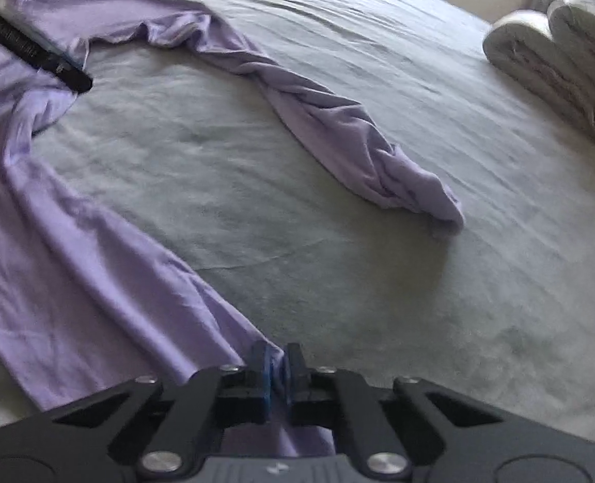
Prompt: Point (530, 5) and point (574, 370): distance? In millimeters, please. Number only.
Response: 2299

Prompt: the camera and point (121, 143) more than 300 millimeters apart? Return a boolean.
Response: false

Prompt: Give me the depth of point (574, 370). In millimeters, please. Number only.
Response: 192

Prompt: What depth would a depth sensor at the camera report for point (304, 236)? In millimeters, please. Number only.
Response: 202

Prompt: Range to point (530, 5)? In millimeters, please. Number only.
Response: 1575

Prompt: Say how far point (569, 284) is from point (528, 365). In millimeters, please. Number only.
Response: 113

